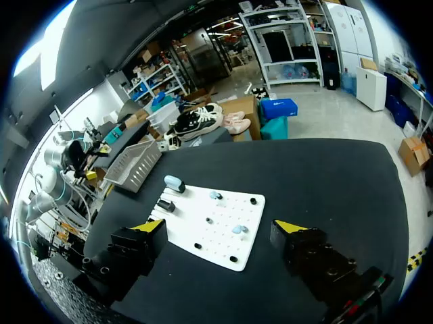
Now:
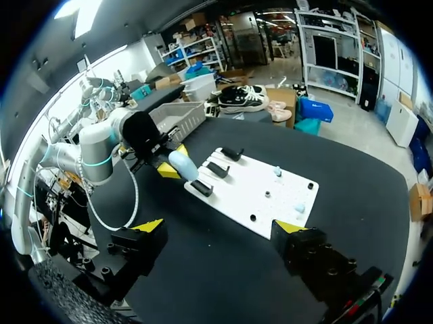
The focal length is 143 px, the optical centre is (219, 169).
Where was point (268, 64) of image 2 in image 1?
[230, 75]
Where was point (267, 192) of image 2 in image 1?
[208, 219]
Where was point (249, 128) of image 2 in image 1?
[196, 154]
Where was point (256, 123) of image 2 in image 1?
[202, 147]
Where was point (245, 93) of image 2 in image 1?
[198, 116]
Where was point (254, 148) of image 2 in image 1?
[200, 175]
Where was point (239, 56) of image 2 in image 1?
[199, 75]
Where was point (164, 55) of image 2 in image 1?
[130, 91]
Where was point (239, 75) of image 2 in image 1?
[202, 94]
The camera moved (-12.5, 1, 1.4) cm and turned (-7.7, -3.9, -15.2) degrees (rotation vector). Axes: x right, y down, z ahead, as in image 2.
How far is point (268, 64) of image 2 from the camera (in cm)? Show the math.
Match in image 1: (230, 75)
Lens distortion: too large to triangulate
Depth ≈ 371.6 cm
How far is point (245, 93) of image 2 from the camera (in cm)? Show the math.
Match in image 1: (198, 116)
Lens distortion: too large to triangulate
Depth ≈ 73.2 cm
